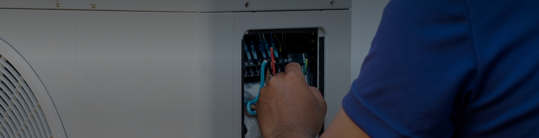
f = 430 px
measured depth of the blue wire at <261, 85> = 58.5 cm
